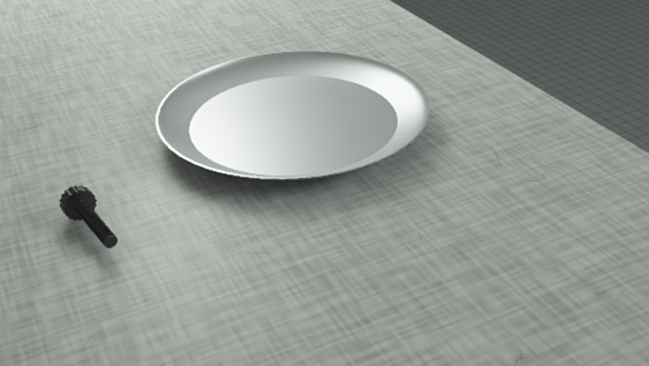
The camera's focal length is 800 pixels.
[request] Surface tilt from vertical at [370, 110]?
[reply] Roughly 90 degrees
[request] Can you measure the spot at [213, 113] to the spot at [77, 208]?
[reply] Roughly 13.8 cm
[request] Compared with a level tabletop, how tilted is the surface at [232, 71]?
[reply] Roughly 30 degrees
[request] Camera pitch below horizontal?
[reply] Roughly 33 degrees
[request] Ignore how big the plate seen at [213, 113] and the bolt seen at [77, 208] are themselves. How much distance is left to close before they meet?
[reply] Roughly 5.7 cm
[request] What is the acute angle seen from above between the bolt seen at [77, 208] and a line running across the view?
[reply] Roughly 54 degrees
